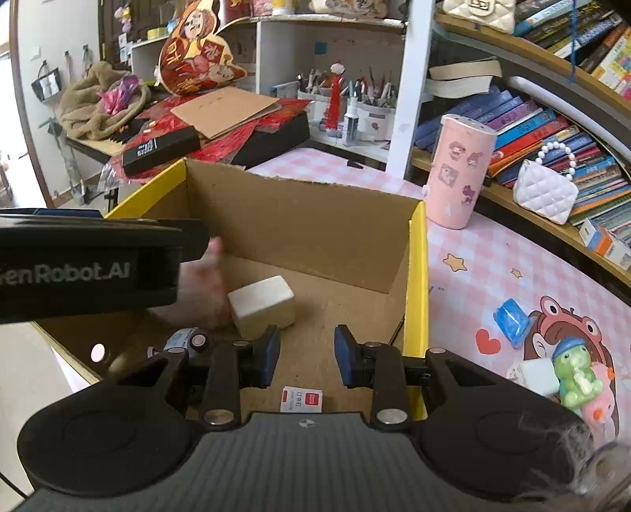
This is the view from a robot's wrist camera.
What distance separates point 484,363 from the camera (mm)? Just the number.
245
What's the spatial distance between point 267,187 and point 156,88 (mm)? Just the number.
1056
Depth estimate for the pink tumbler, please. (Unit: mm) Just the number.
355
At which pixel can you see the pink checked counter, and how far away, in mm?
473,244, 392 millimeters
Where in the image can you see a white block?
262,307
